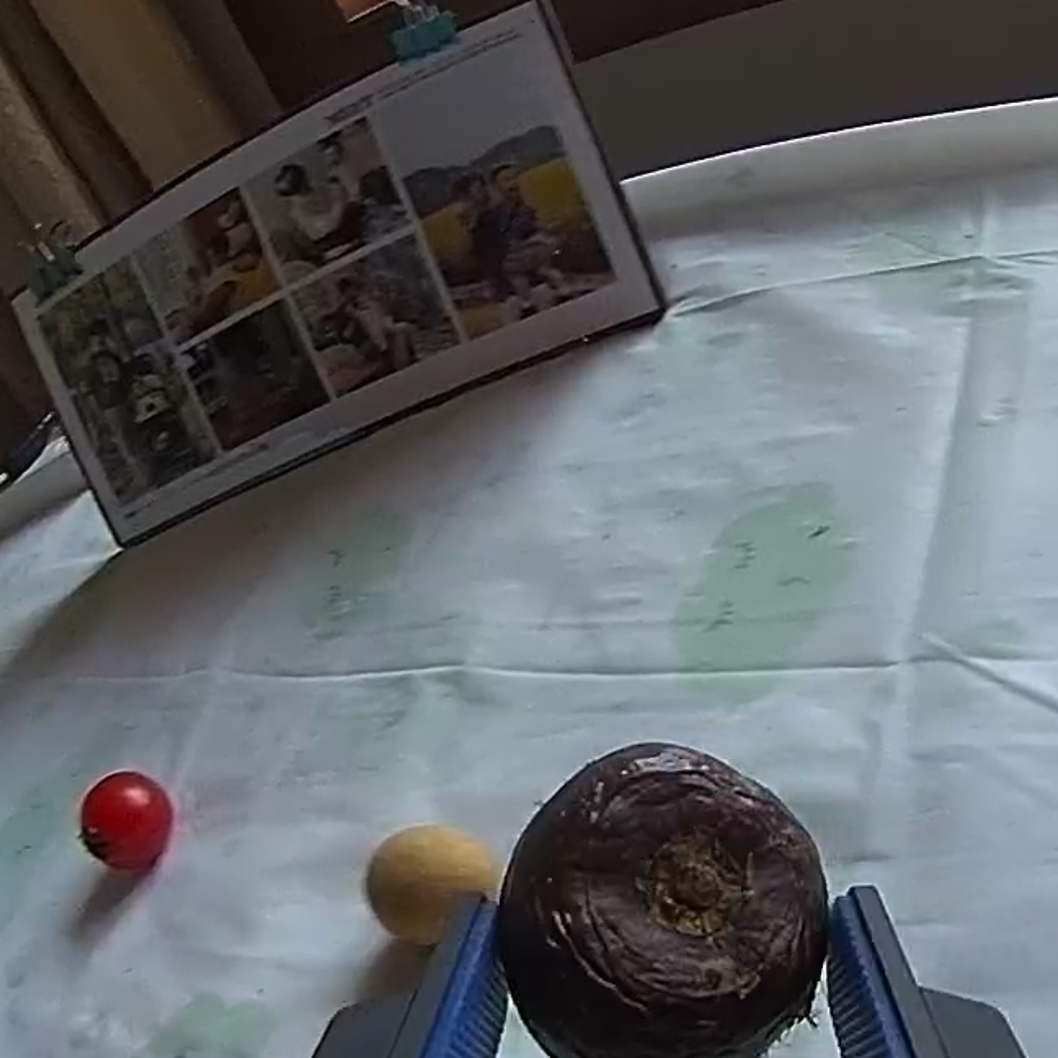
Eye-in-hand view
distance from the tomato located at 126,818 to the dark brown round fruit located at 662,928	20.7 centimetres
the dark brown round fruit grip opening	4.1 centimetres
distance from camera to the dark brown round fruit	11.0 centimetres
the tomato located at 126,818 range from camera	25.0 centimetres
